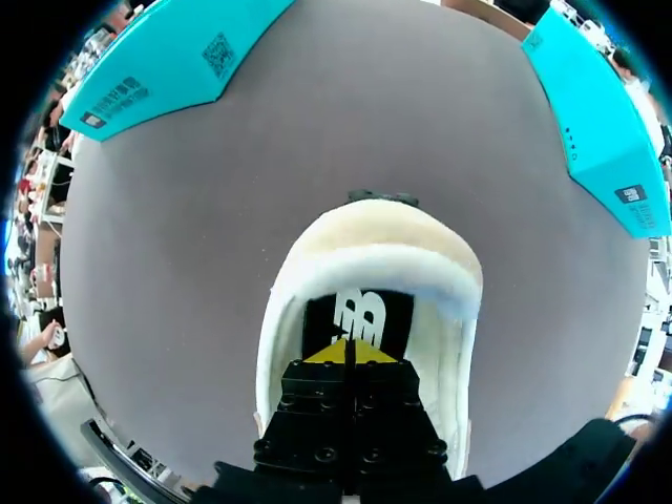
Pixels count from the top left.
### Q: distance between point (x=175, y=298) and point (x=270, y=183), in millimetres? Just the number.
140

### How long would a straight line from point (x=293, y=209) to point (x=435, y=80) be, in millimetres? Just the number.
190

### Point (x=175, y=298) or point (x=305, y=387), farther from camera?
point (x=175, y=298)

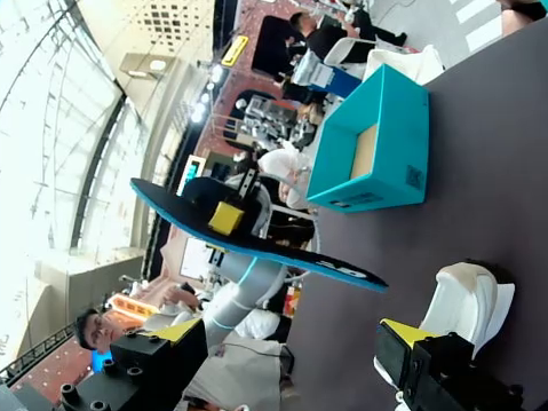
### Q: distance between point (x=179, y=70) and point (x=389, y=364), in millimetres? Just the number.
7382

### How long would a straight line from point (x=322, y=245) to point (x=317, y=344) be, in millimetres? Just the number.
362

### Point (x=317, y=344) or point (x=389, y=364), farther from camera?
point (x=317, y=344)

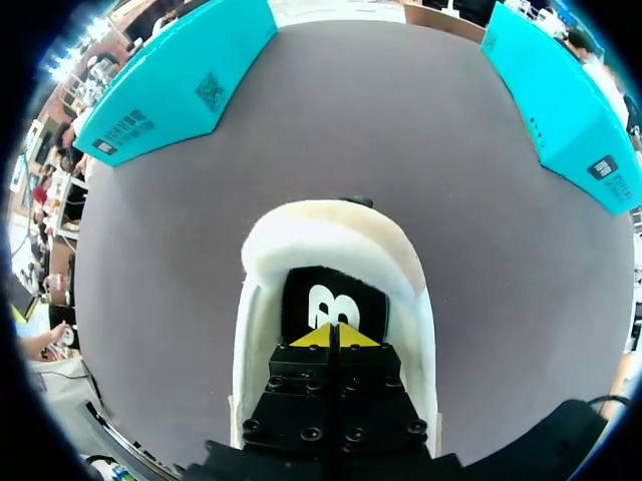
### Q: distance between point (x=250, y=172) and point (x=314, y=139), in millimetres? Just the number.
69

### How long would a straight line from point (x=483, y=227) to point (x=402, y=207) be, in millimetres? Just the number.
78

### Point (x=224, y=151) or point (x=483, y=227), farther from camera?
point (x=224, y=151)

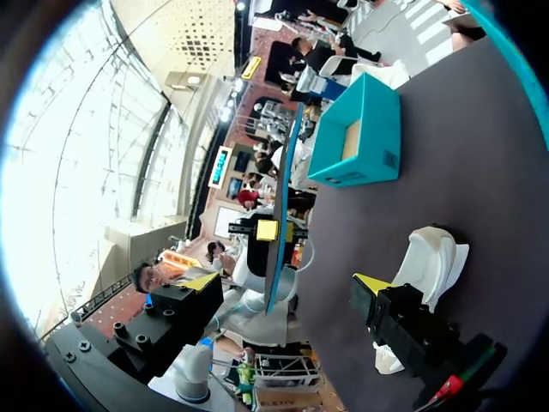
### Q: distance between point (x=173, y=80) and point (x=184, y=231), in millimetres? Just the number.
6002

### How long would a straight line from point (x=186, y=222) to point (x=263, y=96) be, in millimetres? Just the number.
6021

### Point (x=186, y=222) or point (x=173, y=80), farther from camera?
point (x=186, y=222)

